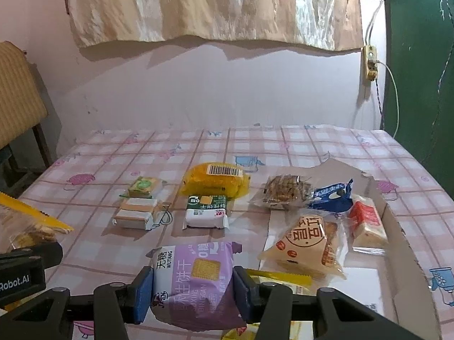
**Question:** Would the purple biscuit packet at [195, 285] have to shift right in the image to move horizontally toward the orange triangular pack at [310, 248]?
**Answer:** yes

**Question:** Which vertical rule-of-thirds line is the orange triangular pack at [310, 248] nearer to: left or right?
**Answer:** right

**Question:** If fog creeps into the image from the bottom edge, which of the blue pack at [333, 196] or the orange triangular pack at [310, 248] is swallowed first?
**Answer:** the orange triangular pack

**Question:** Facing the lens head-on, would the small green packet at [144, 187] be off to your left or right?
**Answer:** right

**Question:** If the red-white pack at [367, 223] were pushed sideways toward the image's nearest edge, would it go right or left?
**Answer:** right

**Question:** Suppose a person claims the small green packet at [144, 187] is closer to the lens than the purple biscuit packet at [195, 285]. Is that person wrong or right?
**Answer:** wrong

